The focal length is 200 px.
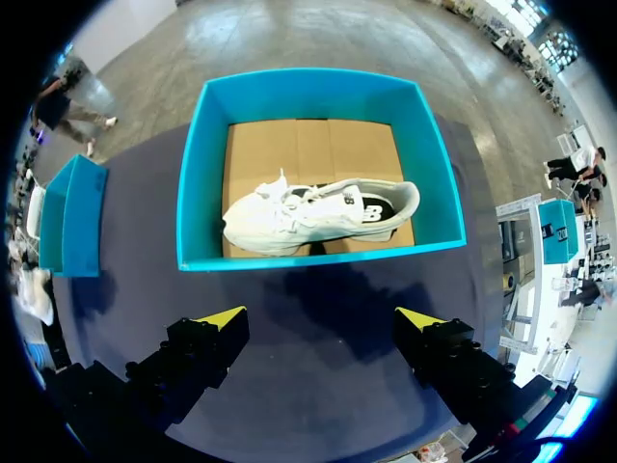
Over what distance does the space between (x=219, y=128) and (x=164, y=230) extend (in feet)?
0.740

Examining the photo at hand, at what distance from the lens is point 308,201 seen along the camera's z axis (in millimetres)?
263

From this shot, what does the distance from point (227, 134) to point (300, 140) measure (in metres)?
0.155

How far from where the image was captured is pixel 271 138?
356 mm

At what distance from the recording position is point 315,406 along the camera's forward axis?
1.014 feet

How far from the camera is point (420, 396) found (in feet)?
1.091

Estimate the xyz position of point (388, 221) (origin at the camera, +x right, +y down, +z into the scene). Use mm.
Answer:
(92, -22, 269)

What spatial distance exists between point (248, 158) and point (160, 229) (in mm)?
232

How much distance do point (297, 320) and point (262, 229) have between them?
6.76 inches

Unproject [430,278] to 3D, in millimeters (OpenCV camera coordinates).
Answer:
(220, 84, 366)

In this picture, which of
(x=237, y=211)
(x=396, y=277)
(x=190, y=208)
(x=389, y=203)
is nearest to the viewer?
(x=190, y=208)

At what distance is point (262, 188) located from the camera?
0.263 meters

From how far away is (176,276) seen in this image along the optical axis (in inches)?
12.25

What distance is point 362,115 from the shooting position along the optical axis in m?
0.363

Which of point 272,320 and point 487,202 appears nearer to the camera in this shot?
point 272,320

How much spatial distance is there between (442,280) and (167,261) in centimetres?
56.1

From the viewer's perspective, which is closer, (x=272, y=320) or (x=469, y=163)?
(x=272, y=320)

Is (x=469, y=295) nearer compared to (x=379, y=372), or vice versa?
(x=379, y=372)

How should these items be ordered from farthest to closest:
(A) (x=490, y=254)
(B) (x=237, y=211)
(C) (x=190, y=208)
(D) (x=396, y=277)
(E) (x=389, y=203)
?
(A) (x=490, y=254)
(D) (x=396, y=277)
(E) (x=389, y=203)
(B) (x=237, y=211)
(C) (x=190, y=208)

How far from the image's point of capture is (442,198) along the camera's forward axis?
0.270 meters

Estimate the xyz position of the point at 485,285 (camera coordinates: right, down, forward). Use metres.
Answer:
(0.418, 0.125, 0.385)

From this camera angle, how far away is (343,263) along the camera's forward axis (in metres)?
0.349

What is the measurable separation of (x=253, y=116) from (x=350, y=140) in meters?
0.204
